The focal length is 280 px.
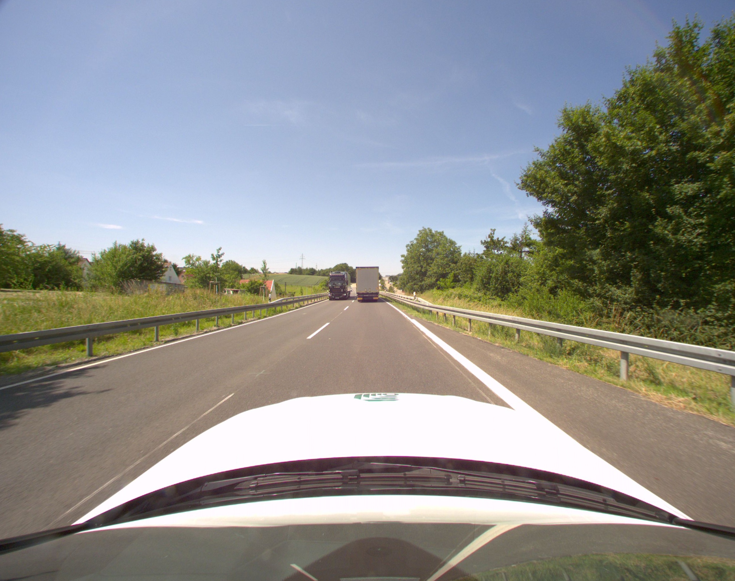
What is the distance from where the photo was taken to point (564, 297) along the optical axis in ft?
54.3

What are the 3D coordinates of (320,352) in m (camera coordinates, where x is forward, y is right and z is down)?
(6.92, -1.31, 1.58)

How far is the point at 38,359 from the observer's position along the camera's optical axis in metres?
6.44

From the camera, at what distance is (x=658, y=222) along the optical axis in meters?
6.94

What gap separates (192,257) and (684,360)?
4513 centimetres

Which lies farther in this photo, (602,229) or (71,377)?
(602,229)

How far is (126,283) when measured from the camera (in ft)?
84.4

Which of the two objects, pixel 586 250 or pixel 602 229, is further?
pixel 586 250

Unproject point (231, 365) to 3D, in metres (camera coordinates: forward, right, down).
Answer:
(5.87, -3.02, 1.62)

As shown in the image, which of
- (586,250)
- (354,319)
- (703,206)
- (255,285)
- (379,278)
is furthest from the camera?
(255,285)

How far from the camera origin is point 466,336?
8.95 meters

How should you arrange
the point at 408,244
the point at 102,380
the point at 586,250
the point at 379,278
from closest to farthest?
the point at 102,380 < the point at 586,250 < the point at 379,278 < the point at 408,244

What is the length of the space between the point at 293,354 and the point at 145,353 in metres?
4.00

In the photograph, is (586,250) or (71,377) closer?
(71,377)

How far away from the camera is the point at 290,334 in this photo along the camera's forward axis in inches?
390

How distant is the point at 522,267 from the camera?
26856mm

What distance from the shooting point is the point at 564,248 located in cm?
1021

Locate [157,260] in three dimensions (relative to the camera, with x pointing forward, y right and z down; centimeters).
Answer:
(2912, -2275, -293)

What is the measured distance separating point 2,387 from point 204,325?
8.07 metres

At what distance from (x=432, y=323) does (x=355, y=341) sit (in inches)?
192

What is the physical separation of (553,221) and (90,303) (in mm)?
17621

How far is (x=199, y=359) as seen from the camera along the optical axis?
6.42m

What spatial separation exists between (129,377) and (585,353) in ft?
31.2
